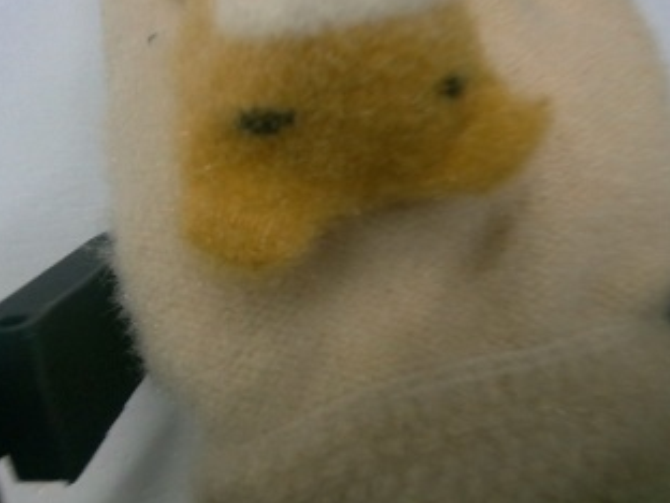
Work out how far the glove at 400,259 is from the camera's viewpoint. 80 mm
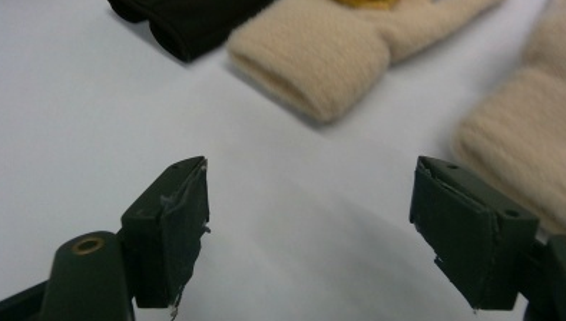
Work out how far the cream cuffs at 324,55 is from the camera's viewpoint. 147 mm
